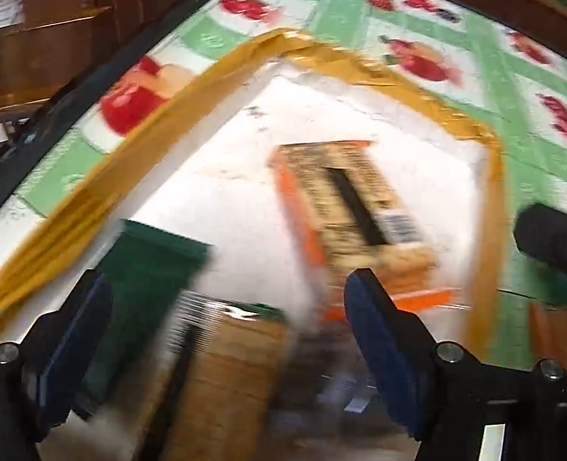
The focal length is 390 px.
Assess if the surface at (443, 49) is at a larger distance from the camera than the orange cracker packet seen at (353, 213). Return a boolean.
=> true
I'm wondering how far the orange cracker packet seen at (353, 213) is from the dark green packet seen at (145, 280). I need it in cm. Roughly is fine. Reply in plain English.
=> Measured point to point, the dark green packet seen at (145, 280) and the orange cracker packet seen at (353, 213) are 10 centimeters apart.
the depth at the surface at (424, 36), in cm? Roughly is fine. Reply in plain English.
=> In this image, the depth of the surface at (424, 36) is roughly 39 centimeters.
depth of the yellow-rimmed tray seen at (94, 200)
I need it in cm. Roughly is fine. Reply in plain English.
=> Measured from the camera, the yellow-rimmed tray seen at (94, 200) is 16 centimeters away.
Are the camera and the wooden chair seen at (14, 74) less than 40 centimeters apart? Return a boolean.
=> false
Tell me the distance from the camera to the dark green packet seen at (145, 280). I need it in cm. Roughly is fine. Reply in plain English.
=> The estimated depth of the dark green packet seen at (145, 280) from the camera is 17 centimeters.
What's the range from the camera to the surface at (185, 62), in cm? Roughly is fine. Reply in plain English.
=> Measured from the camera, the surface at (185, 62) is 27 centimeters away.
